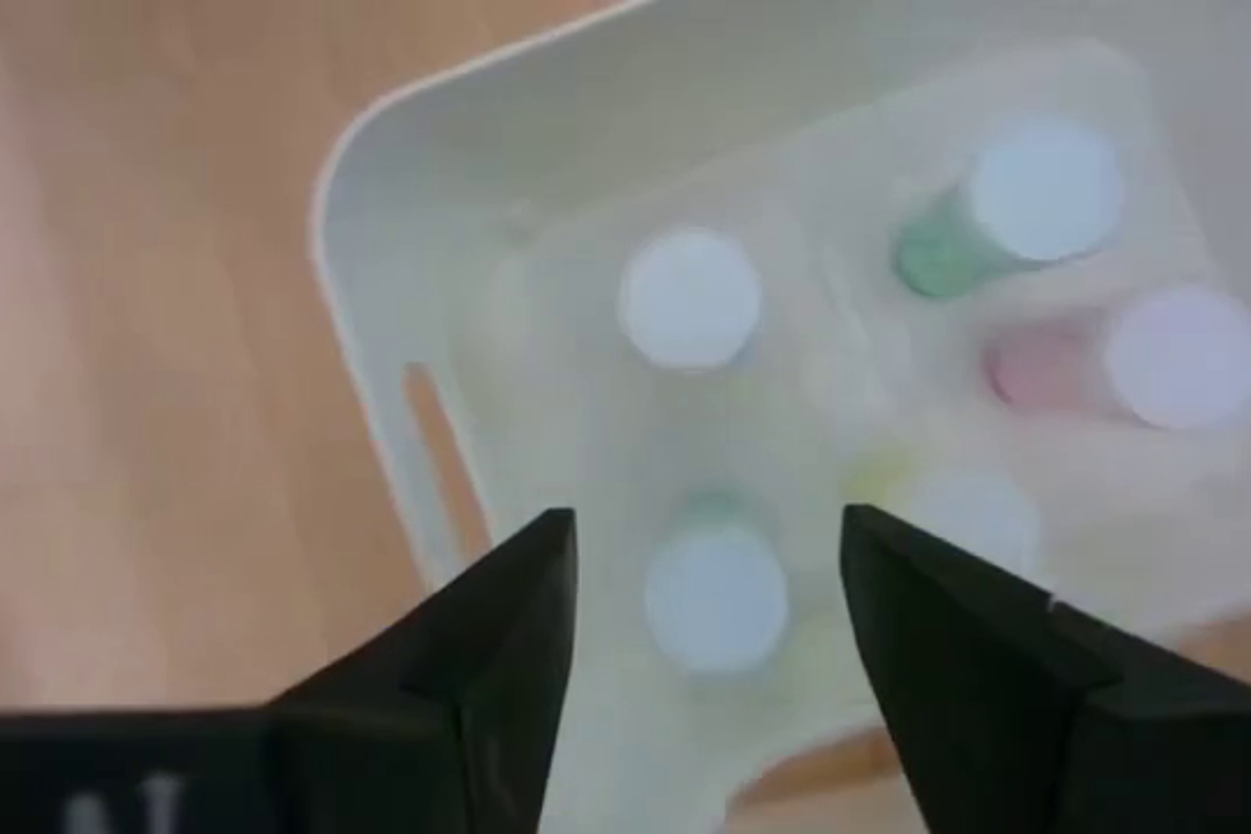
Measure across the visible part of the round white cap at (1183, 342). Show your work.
Real size ≈ 2.5 cm
Opposite edges: (1183, 288), (1183, 427)
Size in the image = 427 − 288 = 139 px
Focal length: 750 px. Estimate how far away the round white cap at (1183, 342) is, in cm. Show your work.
Distance from the camera = focal length × real size / size in the image = 750 × 2.5 / 139 = 13.5 cm
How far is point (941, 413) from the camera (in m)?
0.19
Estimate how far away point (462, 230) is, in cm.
19.3
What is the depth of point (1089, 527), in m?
0.19
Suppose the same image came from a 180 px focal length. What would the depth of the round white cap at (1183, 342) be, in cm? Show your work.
Distance from the camera = focal length × real size / size in the image = 180 × 2.5 / 139 = 3.2 cm
